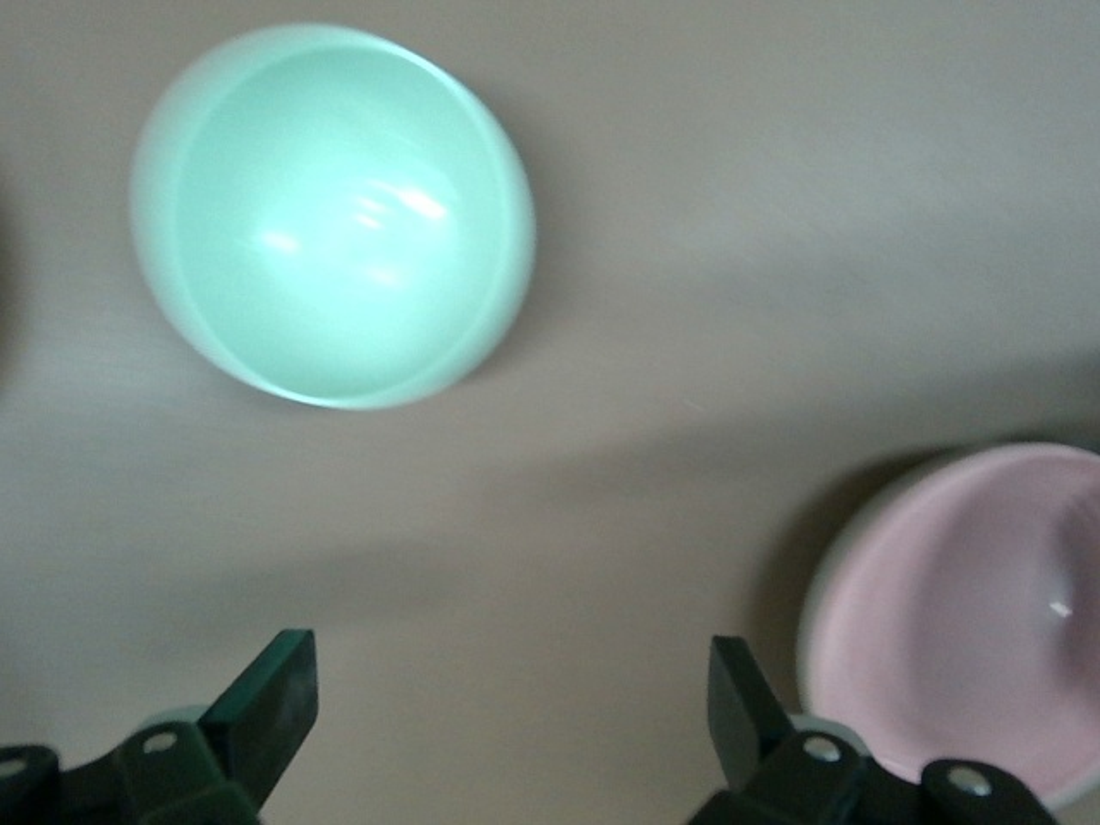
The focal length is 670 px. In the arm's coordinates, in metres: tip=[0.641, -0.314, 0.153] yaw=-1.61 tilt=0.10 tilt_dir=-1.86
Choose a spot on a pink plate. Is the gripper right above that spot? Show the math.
Pink plate: pixel (949, 640)
Going straight down, the gripper lands at: (502, 514)
Error right in the picture ~ 0.222 m
Error up in the picture ~ -0.071 m
Picture right, in the arm's axes = (cos(yaw), sin(yaw)) = (cos(-1.61), sin(-1.61)) = (-0.039, -0.999)
Picture up, in the arm's axes = (-sin(yaw), cos(yaw)) = (0.999, -0.039)
Move = error right * picture right + error up * picture up = 0.222 * (-0.039, -0.999) + (-0.071) * (0.999, -0.039) = (-0.080, -0.219) m
Target = tip + move = (0.641, -0.314) + (-0.080, -0.219) = (0.561, -0.533) m
Length of the move = sqrt((-0.080)**2 + (-0.219)**2) = 0.233 m
Lined up (within 0.02 m)? 0.233 >= 0.02, so no
